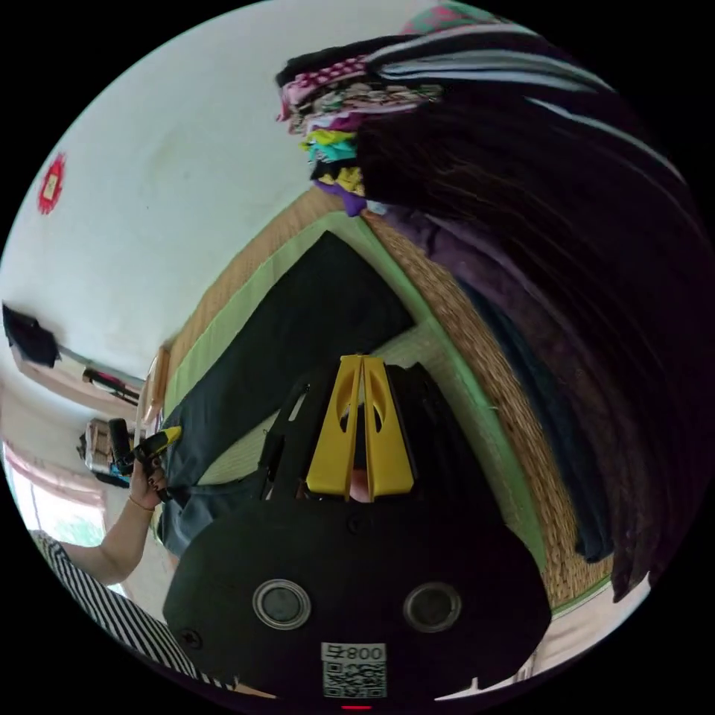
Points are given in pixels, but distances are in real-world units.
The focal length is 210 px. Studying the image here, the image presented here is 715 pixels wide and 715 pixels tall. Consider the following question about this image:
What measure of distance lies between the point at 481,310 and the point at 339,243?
0.342 metres

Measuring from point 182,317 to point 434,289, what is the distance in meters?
1.399

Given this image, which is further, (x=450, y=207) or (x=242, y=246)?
(x=242, y=246)

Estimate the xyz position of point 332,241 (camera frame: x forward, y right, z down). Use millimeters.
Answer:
(435, -66, -280)

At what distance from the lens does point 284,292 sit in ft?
1.525

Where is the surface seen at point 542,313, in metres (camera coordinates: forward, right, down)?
(0.120, 0.137, -0.037)

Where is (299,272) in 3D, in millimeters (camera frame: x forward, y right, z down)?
(462, -148, -216)

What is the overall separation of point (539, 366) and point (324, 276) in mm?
394

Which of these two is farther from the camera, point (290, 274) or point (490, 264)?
point (290, 274)

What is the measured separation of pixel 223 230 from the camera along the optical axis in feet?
2.297

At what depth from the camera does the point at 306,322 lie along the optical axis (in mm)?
391

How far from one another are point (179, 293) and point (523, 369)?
140.1 cm

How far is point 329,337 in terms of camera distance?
34.7 cm

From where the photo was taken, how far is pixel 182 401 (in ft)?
2.270

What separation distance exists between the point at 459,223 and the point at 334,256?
31.9 cm

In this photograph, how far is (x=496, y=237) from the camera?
12.1cm

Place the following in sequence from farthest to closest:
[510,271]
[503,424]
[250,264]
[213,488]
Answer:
1. [250,264]
2. [213,488]
3. [503,424]
4. [510,271]

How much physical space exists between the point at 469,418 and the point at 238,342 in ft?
1.852

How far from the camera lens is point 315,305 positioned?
39.2 centimetres

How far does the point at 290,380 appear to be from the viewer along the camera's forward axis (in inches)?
14.46

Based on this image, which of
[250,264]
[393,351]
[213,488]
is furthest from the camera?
[250,264]

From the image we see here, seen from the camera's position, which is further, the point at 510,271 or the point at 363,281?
the point at 363,281

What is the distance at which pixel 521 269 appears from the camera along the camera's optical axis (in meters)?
0.114
